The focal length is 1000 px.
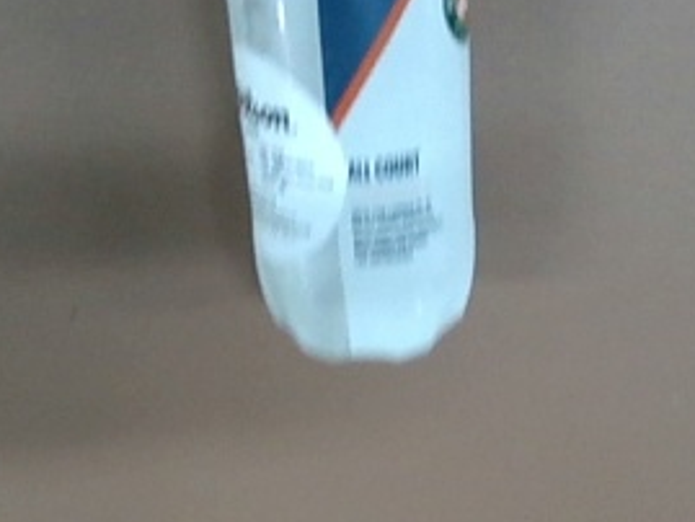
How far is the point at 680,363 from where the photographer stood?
1.337ft

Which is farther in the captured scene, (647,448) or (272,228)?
(647,448)

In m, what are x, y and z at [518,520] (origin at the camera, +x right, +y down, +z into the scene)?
(0.077, 0.117, 0.446)

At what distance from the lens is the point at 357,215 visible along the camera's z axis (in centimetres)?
30.5

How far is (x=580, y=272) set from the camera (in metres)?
0.390

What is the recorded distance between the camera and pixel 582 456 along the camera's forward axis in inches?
16.92

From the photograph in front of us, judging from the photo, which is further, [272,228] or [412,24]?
[272,228]

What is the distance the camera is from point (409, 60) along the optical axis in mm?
287

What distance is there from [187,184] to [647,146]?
17.1cm

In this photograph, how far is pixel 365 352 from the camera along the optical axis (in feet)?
1.088

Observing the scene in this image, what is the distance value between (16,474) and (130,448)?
0.177ft

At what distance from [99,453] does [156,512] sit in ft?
0.130

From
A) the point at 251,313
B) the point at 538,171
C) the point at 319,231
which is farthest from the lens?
the point at 251,313

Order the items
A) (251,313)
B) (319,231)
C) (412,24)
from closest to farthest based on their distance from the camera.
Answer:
(412,24) → (319,231) → (251,313)

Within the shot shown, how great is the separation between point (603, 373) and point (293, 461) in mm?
137

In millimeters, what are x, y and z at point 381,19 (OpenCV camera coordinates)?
(9, -67, 279)

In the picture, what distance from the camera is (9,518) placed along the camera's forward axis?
45.2cm

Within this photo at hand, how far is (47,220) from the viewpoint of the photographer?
384 mm

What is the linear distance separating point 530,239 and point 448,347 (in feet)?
0.188

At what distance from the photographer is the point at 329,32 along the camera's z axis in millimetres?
281

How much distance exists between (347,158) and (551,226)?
116 mm

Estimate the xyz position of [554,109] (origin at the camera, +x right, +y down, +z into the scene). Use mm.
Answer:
(75, -55, 361)

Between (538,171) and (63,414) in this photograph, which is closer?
(538,171)
